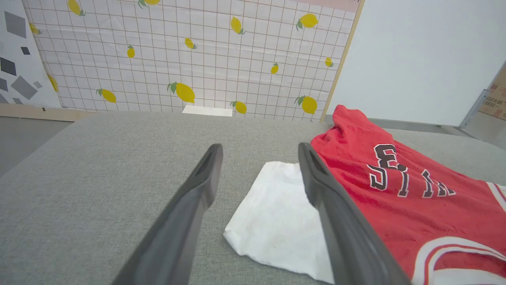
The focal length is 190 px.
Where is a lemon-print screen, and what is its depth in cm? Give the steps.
Position in the image: (178, 59)
Edges: (41, 56), (343, 61)
Span in pixels = sqrt((343 - 41)^2 + (61 - 56)^2) = 302 px
True span: about 115.7 cm
Depth = focal length * true span / span in pixels = 190 * 115.7 / 302 = 72.8 cm
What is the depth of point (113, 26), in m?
0.655
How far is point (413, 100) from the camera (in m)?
1.071
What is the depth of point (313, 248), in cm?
18.2
